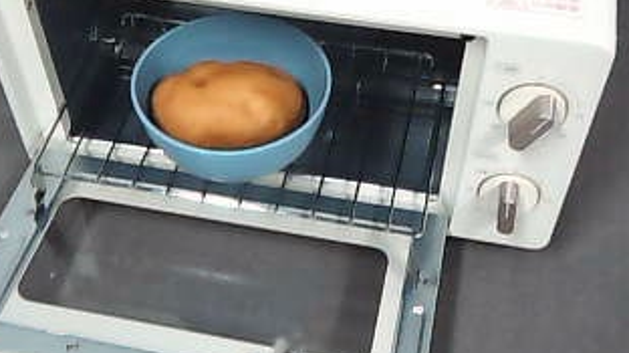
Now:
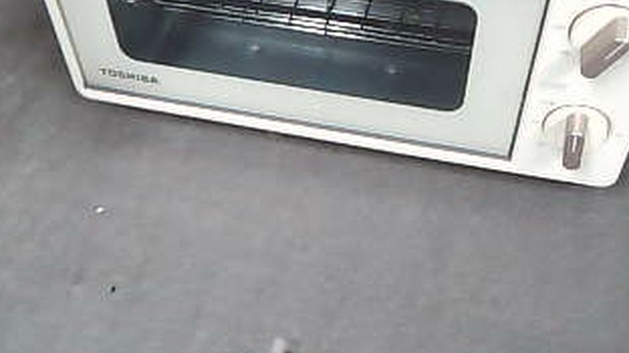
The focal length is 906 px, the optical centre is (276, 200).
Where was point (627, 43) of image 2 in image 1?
[551, 119]
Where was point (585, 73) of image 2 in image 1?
[514, 145]
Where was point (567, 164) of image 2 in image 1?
[501, 228]
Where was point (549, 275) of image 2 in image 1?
[488, 333]
